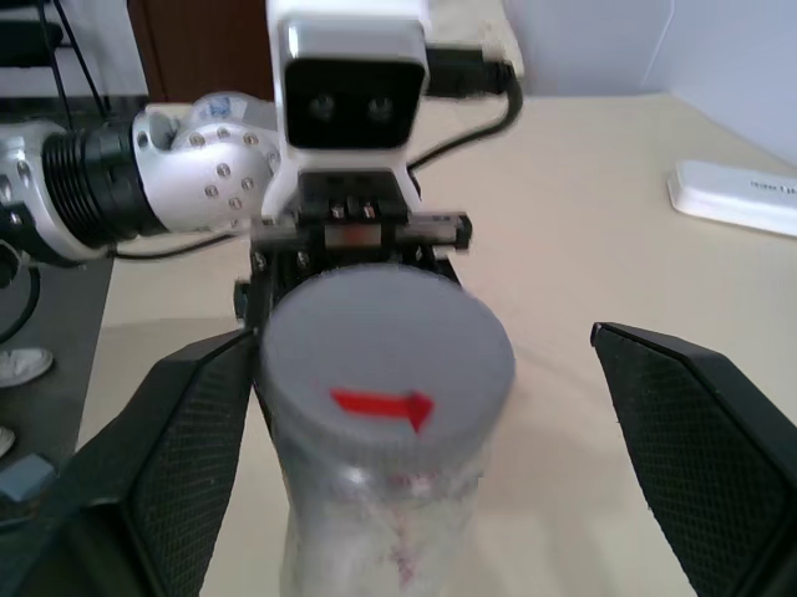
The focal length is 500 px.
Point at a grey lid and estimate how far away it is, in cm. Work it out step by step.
Position in the image: (396, 330)
Edge pixels: (264, 366), (513, 366)
Size in pixels = 513 − 264 = 249 px
Physical size ≈ 4.6 cm
Distance = focal length × physical size ÷ size in pixels = 500 × 4.6 ÷ 249 = 9.2 cm
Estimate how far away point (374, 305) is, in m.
0.10
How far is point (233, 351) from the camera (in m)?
0.09
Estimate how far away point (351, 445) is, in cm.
7.9
